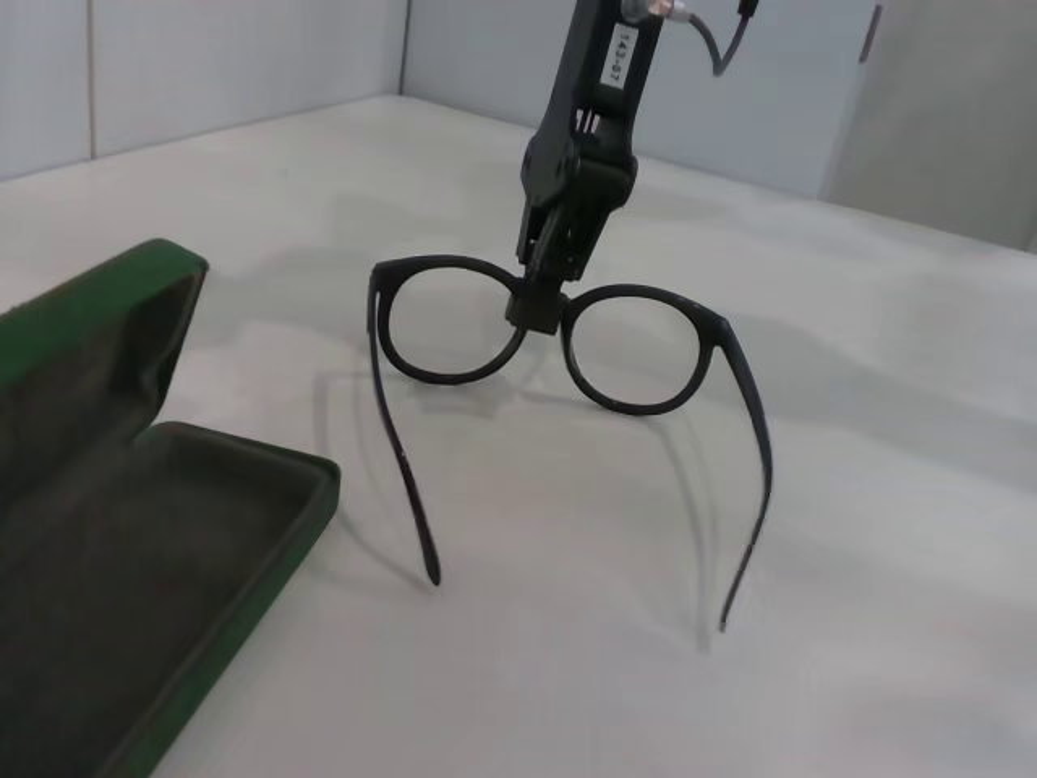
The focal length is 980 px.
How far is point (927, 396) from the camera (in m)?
0.488
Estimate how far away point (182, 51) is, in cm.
61.8
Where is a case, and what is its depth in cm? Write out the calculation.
Position in the image: (146, 585)
Opposite edges: (170, 243), (170, 746)
Apparent span = 746 - 243 = 503 px
True span ~ 13.4 cm
Depth = focal length * true span / apparent span = 980 * 13.4 / 503 = 26.1 cm
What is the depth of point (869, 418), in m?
0.454
